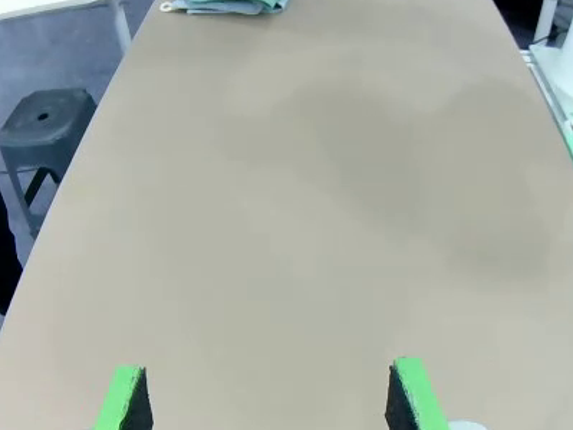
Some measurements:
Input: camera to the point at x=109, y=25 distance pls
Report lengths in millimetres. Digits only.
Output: 2645
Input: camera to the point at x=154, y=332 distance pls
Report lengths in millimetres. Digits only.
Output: 439
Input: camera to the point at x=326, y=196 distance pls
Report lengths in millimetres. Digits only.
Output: 535
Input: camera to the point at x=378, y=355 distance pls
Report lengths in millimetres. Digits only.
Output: 416
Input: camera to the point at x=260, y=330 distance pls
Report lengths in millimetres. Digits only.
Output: 438
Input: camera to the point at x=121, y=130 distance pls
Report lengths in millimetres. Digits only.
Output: 625
